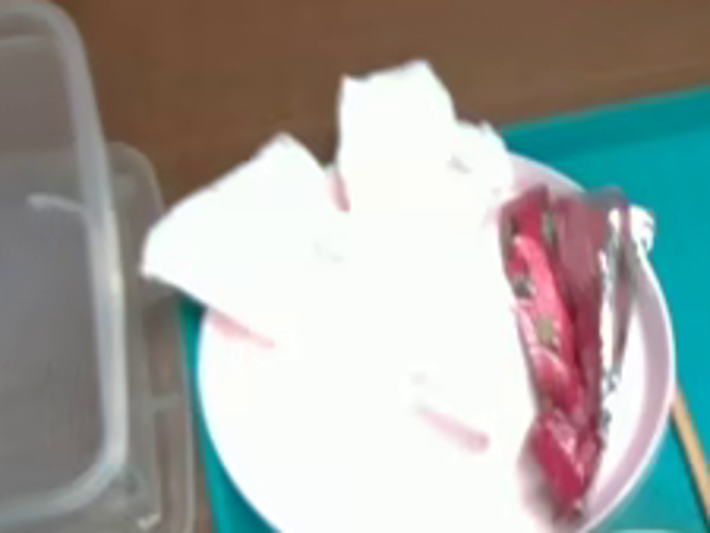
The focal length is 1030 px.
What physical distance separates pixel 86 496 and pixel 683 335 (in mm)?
244

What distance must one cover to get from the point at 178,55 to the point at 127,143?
0.050m

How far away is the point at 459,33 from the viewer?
499 mm

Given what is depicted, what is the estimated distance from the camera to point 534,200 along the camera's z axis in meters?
0.422

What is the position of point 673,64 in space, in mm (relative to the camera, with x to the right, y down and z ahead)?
(155, -99, 486)

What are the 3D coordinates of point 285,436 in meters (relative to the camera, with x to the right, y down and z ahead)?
(-0.025, 0.066, 0.404)

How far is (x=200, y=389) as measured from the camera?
0.407 m

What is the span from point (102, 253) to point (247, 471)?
0.334ft

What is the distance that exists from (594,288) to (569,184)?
52 mm

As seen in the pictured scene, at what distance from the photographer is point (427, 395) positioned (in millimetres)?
409

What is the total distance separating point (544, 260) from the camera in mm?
418

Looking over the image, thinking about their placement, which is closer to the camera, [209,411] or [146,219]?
[209,411]

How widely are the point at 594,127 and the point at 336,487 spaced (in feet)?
0.639

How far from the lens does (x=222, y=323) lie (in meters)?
0.414

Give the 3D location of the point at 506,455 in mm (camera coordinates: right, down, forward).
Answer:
(60, 75, 401)

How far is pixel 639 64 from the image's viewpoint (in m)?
0.487

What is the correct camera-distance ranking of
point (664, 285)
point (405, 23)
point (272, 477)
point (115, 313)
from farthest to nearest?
point (405, 23), point (664, 285), point (272, 477), point (115, 313)

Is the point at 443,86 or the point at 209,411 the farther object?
the point at 443,86

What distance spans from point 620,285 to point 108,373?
0.196m

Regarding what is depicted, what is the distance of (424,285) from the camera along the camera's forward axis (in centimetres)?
41.6

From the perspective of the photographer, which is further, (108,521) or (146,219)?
(146,219)

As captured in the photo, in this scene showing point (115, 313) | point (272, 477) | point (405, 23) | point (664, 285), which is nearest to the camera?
point (115, 313)

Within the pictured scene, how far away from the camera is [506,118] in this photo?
47.8cm
